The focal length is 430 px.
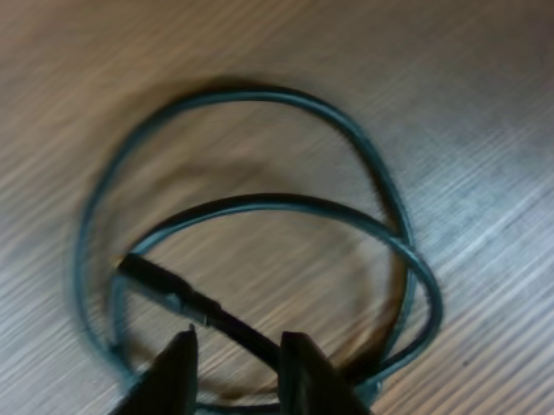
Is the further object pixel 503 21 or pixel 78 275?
pixel 503 21

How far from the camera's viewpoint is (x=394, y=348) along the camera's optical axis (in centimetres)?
19.5

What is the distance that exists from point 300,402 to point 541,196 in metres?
0.171

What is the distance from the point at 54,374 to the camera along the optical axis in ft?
0.525

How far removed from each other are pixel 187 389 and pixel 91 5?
0.126m

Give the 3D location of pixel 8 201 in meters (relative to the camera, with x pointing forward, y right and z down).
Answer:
(0.143, -0.095, -0.002)

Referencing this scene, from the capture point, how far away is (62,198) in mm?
147

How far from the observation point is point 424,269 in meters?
0.184

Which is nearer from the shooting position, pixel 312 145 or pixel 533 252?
pixel 312 145

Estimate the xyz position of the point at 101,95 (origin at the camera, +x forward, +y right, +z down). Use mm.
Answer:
(144, -61, -39)

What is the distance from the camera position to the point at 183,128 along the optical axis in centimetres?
15.3

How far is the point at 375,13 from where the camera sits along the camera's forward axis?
162 mm

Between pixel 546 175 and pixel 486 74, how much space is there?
5.5cm

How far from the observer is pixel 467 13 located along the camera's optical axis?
6.73 inches

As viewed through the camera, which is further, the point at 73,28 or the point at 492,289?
the point at 492,289

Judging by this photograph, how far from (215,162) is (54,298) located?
0.259ft

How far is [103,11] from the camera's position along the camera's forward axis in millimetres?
138
